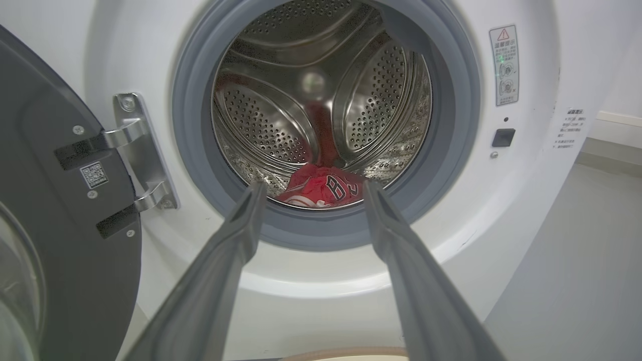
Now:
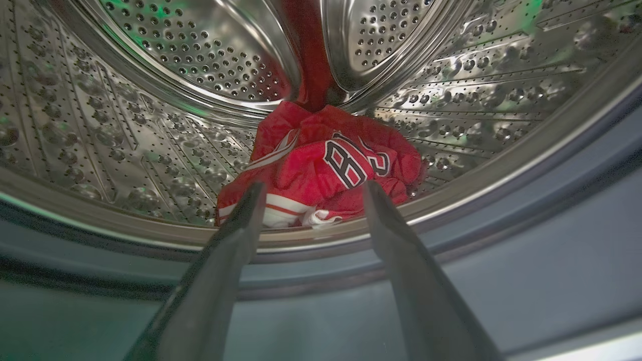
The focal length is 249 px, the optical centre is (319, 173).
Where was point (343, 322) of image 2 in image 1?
[322, 228]
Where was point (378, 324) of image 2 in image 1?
[335, 228]
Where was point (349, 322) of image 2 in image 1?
[324, 228]
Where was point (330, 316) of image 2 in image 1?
[317, 226]
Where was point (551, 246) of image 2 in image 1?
[395, 198]
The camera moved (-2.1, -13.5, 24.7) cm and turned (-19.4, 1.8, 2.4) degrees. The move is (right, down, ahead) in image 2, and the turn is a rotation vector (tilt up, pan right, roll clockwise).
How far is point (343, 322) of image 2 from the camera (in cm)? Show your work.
In image 1: (322, 228)
Lens distortion: small
With the camera's turn undone = (322, 228) rotated by (19.4, -1.8, -2.4) degrees = (315, 143)
Parallax in y = 143 - 322 = -179 px
Pixels from centre = 143 - 173 = -30 px
Depth = (focal length × move down - pixels from centre × move ahead) / parallax = (249 × (-13.5) - (-30) × 24.7) / (-179) = (-3361.5 - (-741)) / (-179) = -2620.5 / (-179) = 14.6 cm
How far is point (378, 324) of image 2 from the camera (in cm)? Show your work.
In image 1: (335, 228)
Lens distortion: small
With the camera's turn undone = (335, 228) rotated by (19.4, -1.8, -2.4) degrees = (327, 142)
Parallax in y = 142 - 324 = -182 px
Pixels from centre = 142 - 173 = -31 px
Depth = (focal length × move down - pixels from centre × move ahead) / parallax = (249 × (-13.5) - (-31) × 24.7) / (-182) = (-3361.5 - (-765.7)) / (-182) = -2595.8 / (-182) = 14.3 cm
